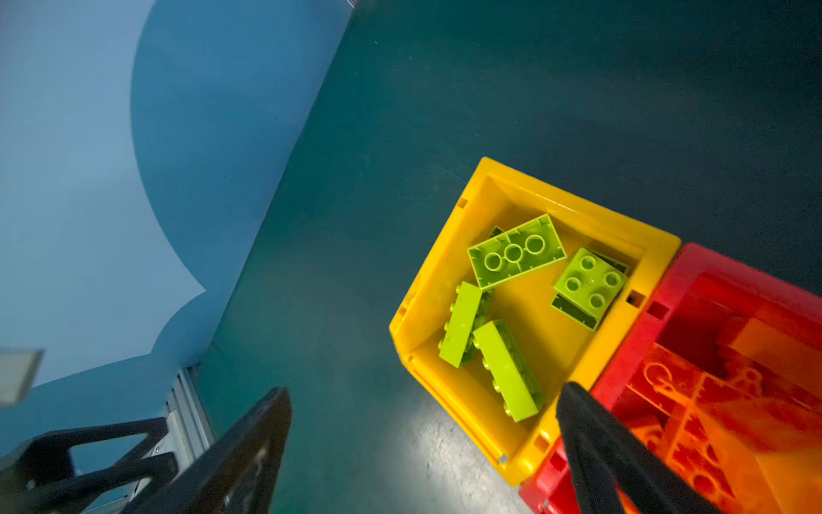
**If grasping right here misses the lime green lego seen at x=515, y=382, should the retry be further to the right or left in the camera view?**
right

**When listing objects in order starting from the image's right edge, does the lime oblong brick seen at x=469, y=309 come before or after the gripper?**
before

